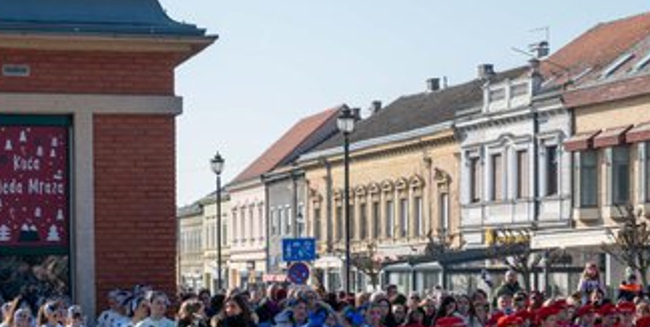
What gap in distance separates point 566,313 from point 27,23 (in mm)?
7645

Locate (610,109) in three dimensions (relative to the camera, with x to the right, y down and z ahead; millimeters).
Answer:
(8433, -1596, 55340)

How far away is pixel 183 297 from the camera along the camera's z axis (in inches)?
932

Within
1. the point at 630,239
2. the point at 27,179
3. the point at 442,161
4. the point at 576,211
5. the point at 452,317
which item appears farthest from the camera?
the point at 442,161

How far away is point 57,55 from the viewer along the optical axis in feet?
77.0

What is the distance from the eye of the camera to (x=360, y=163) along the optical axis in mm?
78979

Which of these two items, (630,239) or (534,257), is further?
(534,257)

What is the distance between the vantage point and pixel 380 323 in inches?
839

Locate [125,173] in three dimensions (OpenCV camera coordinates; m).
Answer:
(-2.53, 0.13, 23.72)

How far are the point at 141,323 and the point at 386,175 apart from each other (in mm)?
55733

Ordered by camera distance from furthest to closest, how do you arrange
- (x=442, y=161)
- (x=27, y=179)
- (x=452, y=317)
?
(x=442, y=161) → (x=27, y=179) → (x=452, y=317)

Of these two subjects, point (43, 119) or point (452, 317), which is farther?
point (43, 119)

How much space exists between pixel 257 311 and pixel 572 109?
35.2m

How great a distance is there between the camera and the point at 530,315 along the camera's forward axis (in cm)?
2060

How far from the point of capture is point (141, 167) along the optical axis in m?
23.8

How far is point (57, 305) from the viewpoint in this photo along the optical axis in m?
20.4

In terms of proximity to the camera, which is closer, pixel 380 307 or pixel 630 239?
pixel 380 307

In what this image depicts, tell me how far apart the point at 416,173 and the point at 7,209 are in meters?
49.4

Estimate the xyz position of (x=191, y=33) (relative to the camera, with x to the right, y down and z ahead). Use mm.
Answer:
(-1678, -1639, 23576)

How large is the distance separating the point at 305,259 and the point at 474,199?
2518 cm

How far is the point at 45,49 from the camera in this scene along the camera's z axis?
23.4 metres

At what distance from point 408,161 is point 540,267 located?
24568 mm

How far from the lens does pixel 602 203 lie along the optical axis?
5539 cm
